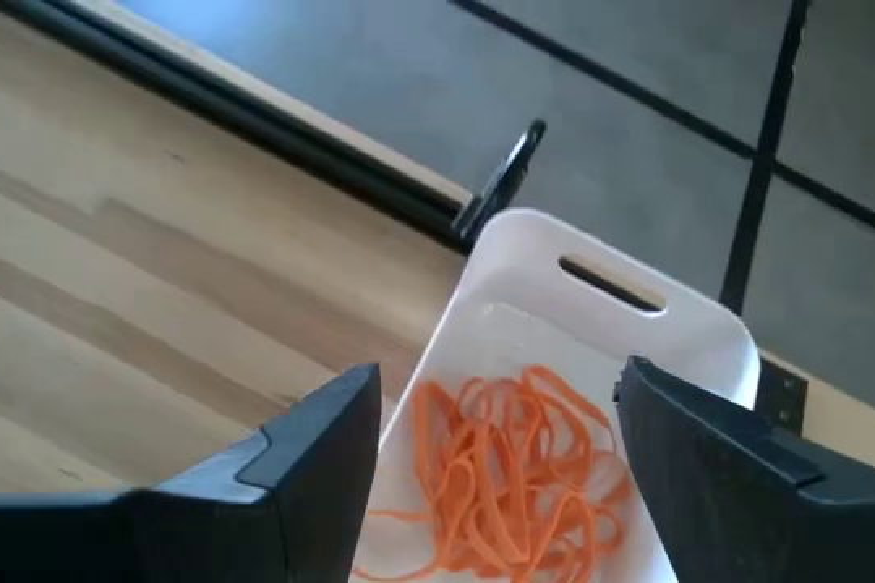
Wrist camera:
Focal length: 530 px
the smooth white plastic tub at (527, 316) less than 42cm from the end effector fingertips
yes
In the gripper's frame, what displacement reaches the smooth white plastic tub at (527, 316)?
right 3.0cm, down 6.3cm, forward 18.3cm
